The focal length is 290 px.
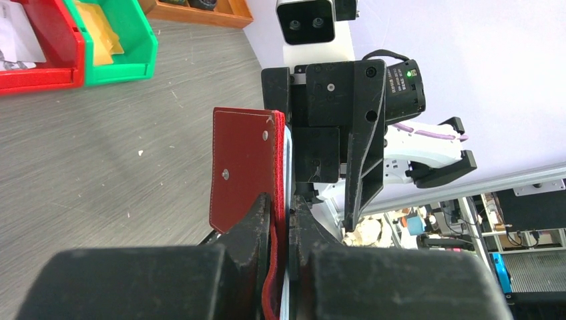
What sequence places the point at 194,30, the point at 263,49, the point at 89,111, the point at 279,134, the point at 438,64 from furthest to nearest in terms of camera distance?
the point at 263,49, the point at 438,64, the point at 194,30, the point at 89,111, the point at 279,134

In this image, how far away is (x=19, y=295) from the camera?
316 mm

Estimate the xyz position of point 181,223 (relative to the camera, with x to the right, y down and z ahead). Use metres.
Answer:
(-0.178, 0.108, 0.509)

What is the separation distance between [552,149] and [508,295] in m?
4.64

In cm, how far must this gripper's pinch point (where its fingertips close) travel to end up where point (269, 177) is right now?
2.1

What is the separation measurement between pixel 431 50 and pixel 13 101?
0.82m

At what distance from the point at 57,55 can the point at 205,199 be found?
0.32 metres

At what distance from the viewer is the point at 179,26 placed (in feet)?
2.10

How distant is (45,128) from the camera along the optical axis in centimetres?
37.9

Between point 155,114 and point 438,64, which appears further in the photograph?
point 438,64

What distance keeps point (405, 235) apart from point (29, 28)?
5.353 ft

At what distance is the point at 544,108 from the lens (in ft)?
2.22

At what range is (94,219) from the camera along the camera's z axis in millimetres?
396

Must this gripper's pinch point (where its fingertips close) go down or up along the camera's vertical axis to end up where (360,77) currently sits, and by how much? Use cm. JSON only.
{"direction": "up", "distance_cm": 7.8}

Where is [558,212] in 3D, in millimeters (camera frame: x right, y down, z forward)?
(793, 145, 822)

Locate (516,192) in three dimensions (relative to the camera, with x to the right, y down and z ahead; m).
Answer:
(0.718, 0.093, 0.874)

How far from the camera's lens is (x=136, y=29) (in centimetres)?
47.1

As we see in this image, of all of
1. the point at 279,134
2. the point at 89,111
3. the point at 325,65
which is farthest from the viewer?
the point at 89,111

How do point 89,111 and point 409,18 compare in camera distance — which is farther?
point 409,18

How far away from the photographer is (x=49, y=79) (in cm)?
36.3

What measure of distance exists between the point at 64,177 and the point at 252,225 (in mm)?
400

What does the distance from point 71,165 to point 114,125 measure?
0.305 ft

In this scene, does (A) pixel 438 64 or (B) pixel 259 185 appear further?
(A) pixel 438 64

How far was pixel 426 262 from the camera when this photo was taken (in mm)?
33

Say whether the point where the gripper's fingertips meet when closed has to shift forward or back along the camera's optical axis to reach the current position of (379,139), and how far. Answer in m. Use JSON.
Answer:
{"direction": "forward", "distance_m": 0.073}

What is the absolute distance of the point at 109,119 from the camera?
45.1cm

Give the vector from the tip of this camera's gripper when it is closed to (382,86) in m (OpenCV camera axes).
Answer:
(0.073, -0.071, 0.052)
